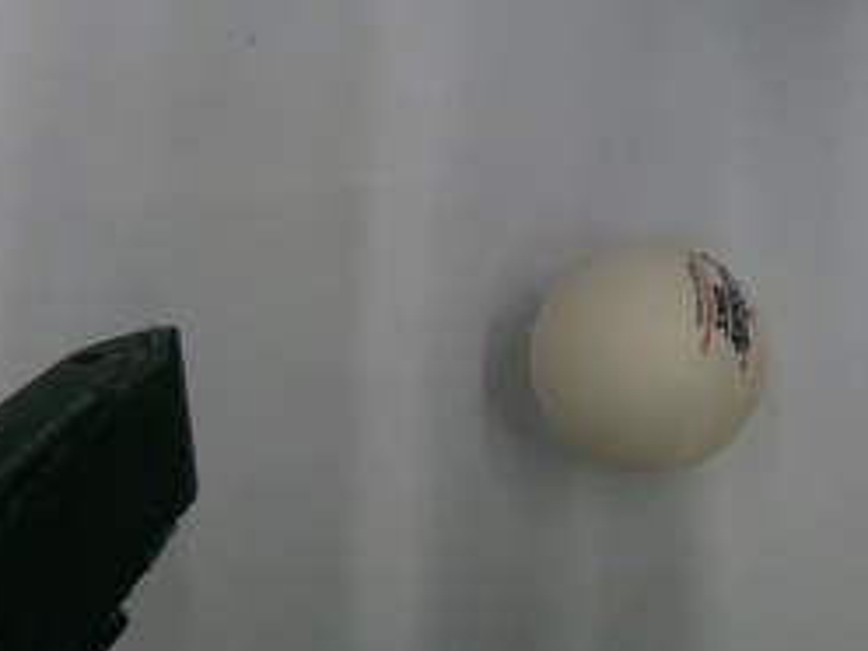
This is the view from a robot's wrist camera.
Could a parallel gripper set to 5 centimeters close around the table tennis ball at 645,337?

yes

